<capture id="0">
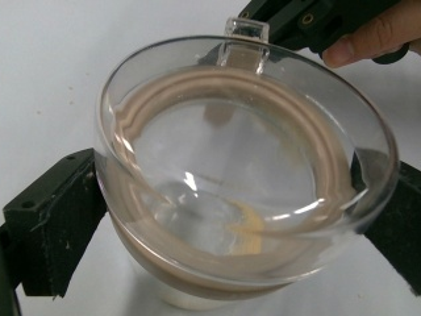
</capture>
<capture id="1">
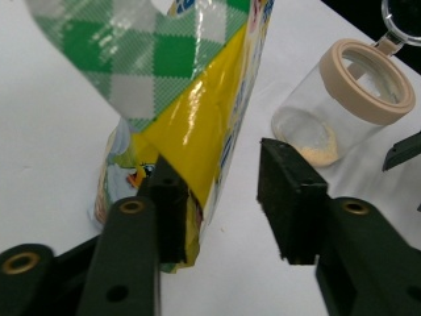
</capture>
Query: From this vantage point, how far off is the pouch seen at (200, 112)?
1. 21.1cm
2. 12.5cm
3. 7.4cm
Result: 3
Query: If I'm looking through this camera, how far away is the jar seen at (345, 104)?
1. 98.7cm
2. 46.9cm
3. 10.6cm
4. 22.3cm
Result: 4
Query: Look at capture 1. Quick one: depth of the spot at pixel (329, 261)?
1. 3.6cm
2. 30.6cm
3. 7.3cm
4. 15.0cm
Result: 3
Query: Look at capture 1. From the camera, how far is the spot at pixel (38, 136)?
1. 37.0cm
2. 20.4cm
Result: 2
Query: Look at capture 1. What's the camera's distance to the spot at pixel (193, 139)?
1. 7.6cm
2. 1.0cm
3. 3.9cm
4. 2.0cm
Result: 1
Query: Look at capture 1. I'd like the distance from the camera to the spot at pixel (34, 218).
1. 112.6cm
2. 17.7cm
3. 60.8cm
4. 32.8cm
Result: 2
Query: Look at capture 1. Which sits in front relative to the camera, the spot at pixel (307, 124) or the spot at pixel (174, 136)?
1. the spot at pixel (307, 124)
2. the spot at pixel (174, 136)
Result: 2
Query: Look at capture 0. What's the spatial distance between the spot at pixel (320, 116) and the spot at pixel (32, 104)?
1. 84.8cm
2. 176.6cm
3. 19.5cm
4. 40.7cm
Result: 3
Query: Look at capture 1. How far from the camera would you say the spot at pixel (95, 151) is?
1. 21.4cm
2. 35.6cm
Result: 1
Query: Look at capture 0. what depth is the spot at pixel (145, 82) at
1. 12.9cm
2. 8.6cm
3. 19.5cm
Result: 2
